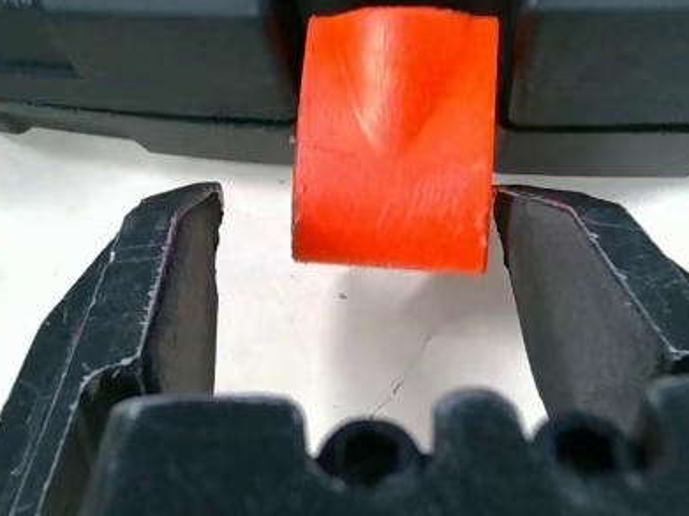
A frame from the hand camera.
Estimate the round orange tape measure's real width, not how big it looks in the image. Report lengths in inches.
roughly 1.1 inches
Estimate depth: the round orange tape measure. Report lengths in inches.
roughly 3.9 inches
